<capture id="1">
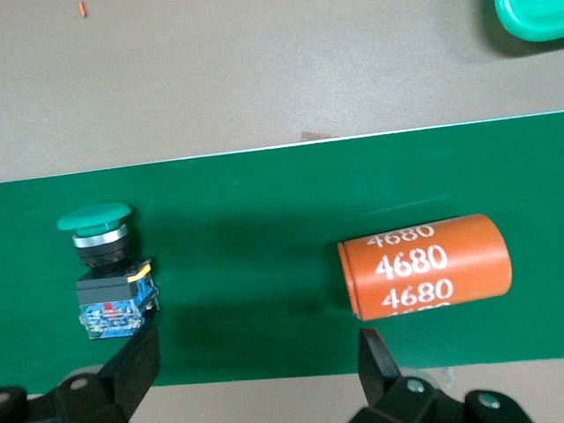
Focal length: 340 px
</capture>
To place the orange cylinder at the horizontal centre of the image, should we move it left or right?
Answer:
Left
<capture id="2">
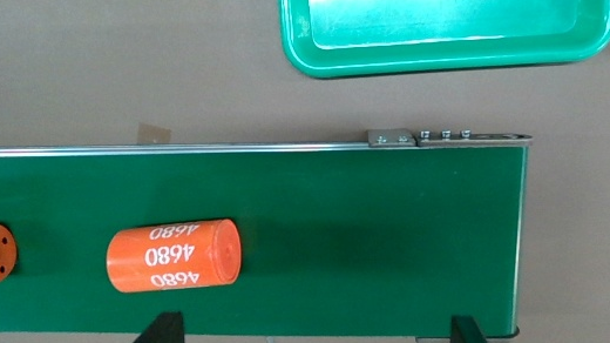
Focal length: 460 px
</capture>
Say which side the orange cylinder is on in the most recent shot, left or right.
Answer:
Left
